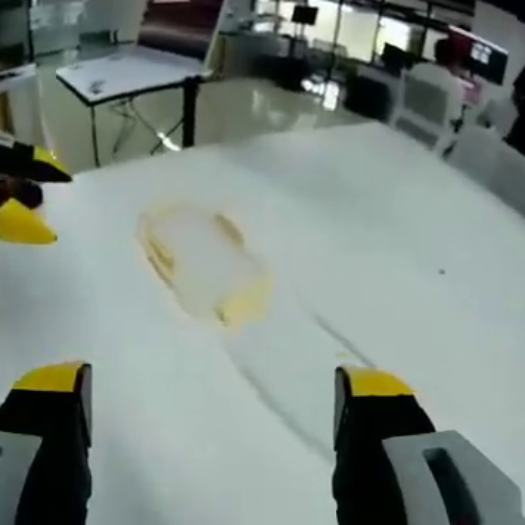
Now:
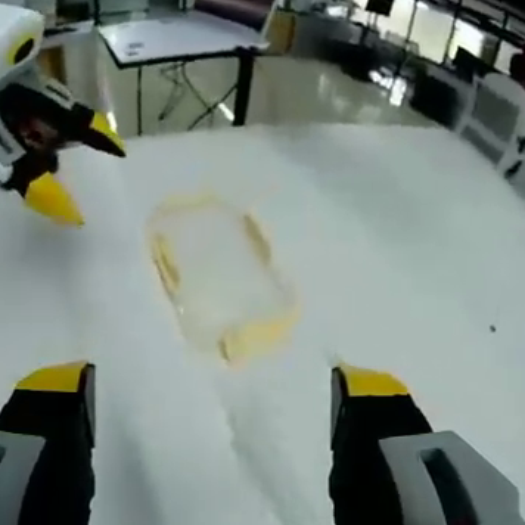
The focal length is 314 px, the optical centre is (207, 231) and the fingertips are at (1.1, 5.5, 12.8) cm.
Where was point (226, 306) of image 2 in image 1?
[215, 282]
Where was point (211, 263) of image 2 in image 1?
[196, 253]
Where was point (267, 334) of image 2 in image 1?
[253, 300]
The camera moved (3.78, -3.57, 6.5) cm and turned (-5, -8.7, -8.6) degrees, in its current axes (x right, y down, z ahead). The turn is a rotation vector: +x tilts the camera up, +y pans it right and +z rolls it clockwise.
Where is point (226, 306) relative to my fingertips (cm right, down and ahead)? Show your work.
In image 1: (215, 282)
Lens distortion: small
Without the rotation = (215, 282) rotated by (5, 8.7, 8.6) degrees = (257, 259)
Parallax in y = 259 - 306 = -47 px
Pixels from centre = 259 - 231 = 28 px
Depth = (focal length * move down - pixels from centre * move ahead) / parallax = (314 * (-3.57) - 28 * 6.5) / (-47) = (-1120.98 - 182) / (-47) = -1302.98 / (-47) = 27.7 cm
Right of the camera = (x - centre x) * depth / focal length = (226 - 207) * 27.7 / 314 = 1.7 cm
Down from the camera = (y - centre y) * depth / focal length = (306 - 231) * 27.7 / 314 = 6.6 cm
Offset = (right, down, depth) - fingertips = (1.7, 6.6, 27.7) - (1.1, 5.5, 12.8) = (0.6, 1.1, 14.9) cm
Between the fingers? no
